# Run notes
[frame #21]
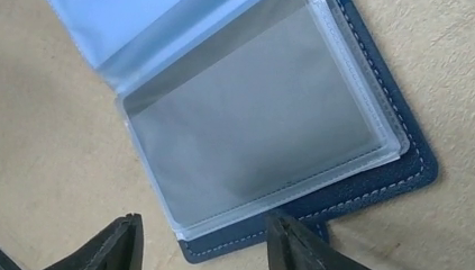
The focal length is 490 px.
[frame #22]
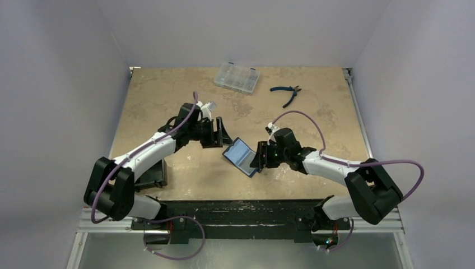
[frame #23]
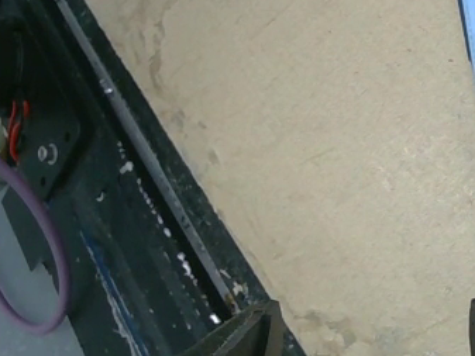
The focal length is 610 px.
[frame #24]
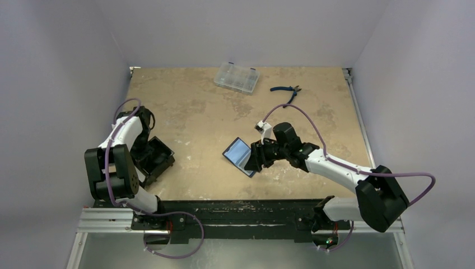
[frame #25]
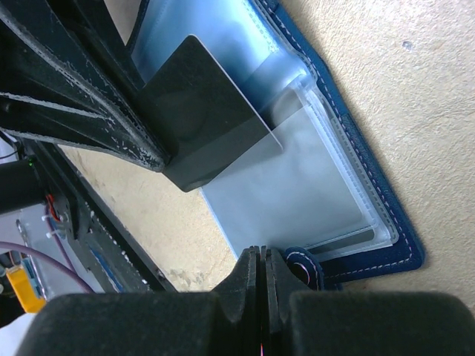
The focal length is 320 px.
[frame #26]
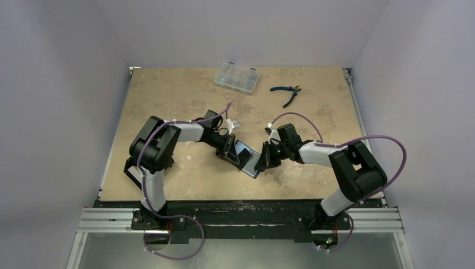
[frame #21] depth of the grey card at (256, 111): 16 cm
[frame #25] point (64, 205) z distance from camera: 41 cm
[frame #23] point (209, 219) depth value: 33 cm
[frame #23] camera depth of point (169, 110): 36 cm
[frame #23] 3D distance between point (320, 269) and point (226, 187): 7 cm
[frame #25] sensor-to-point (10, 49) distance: 14 cm
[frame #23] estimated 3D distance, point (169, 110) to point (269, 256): 11 cm
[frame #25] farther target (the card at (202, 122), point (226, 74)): the card at (202, 122)
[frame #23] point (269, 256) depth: 30 cm
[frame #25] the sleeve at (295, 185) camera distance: 13 cm
